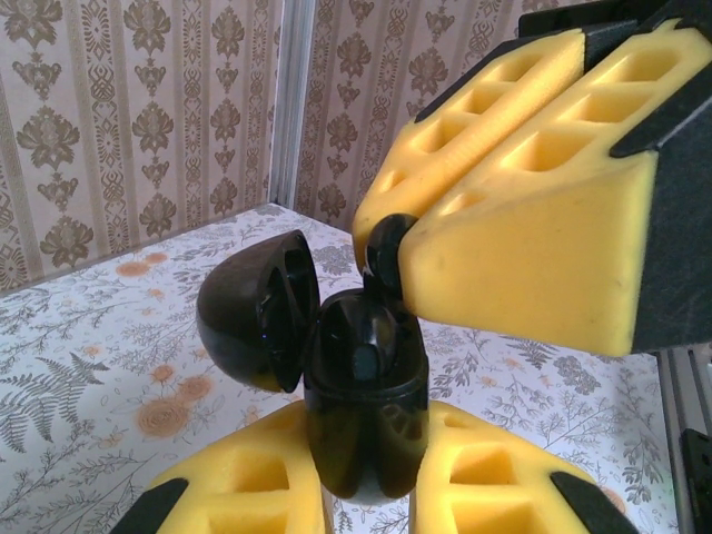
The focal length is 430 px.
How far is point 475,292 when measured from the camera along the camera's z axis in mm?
70

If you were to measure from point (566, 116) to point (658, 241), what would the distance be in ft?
0.09

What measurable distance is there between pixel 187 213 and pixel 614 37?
0.73 meters

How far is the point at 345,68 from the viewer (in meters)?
0.77

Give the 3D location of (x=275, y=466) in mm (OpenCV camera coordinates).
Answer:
(-15, 35, 76)

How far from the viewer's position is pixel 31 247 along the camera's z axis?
0.54 metres

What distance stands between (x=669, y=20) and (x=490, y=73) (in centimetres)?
3.3

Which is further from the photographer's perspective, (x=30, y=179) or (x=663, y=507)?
(x=30, y=179)

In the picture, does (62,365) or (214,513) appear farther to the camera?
(62,365)

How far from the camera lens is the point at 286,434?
0.267 feet

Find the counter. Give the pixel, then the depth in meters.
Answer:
(101, 368), 0.424 meters

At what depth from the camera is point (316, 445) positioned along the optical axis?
0.07m

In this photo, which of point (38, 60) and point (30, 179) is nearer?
point (38, 60)

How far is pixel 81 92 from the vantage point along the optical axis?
0.52 meters

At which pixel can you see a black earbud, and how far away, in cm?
[386,251], 7.3 cm

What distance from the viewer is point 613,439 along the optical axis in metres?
0.46

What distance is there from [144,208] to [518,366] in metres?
0.58

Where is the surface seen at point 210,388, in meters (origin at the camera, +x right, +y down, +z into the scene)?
(-0.147, 0.120, 0.426)

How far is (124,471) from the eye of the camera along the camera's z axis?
1.108 ft
